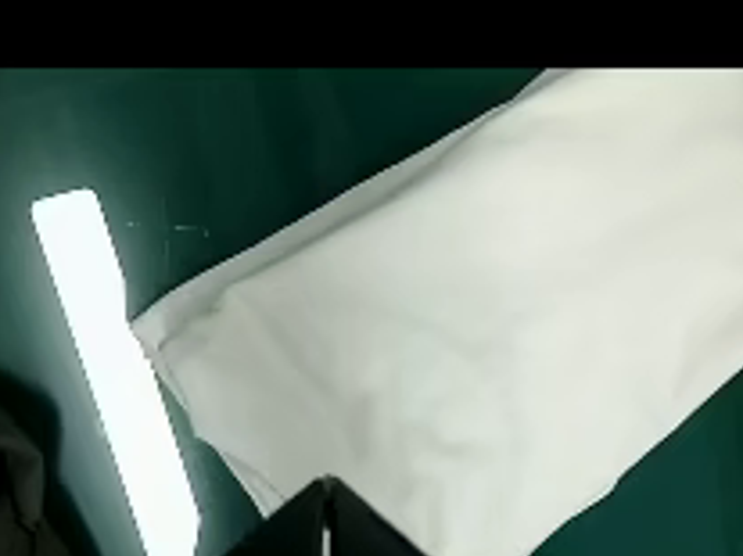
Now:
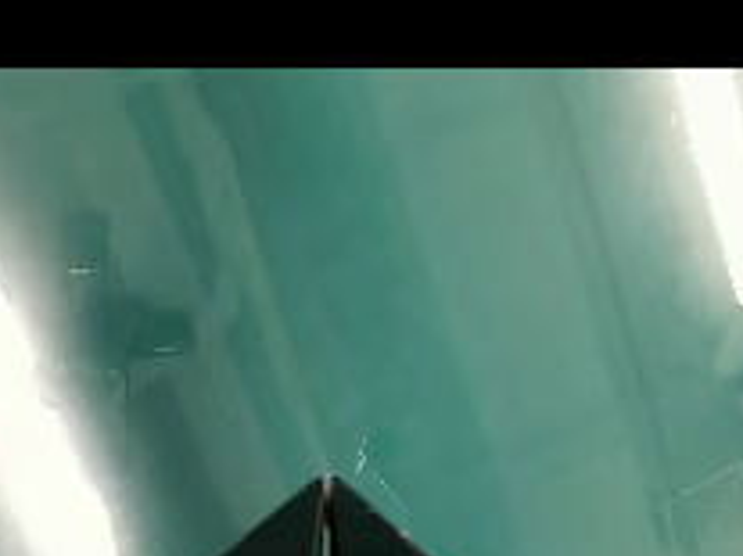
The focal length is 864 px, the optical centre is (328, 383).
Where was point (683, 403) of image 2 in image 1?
out of view
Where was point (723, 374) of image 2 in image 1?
out of view
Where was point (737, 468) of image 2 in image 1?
out of view
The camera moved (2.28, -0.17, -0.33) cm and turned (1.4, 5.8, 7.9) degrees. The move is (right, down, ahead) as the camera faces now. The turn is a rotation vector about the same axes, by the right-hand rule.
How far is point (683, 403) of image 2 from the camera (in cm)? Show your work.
Same point in image 1: out of view, so can't triangulate
Depth: about 49.8 cm
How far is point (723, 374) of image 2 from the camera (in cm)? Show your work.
Same point in image 1: out of view, so can't triangulate
Depth: about 50.2 cm
